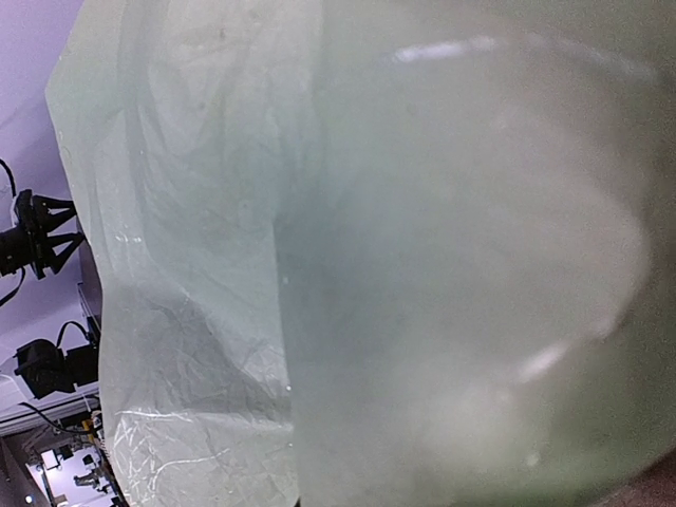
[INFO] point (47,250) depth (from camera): 15 in.
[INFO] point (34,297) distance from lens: 21 in.
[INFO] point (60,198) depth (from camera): 20 in.
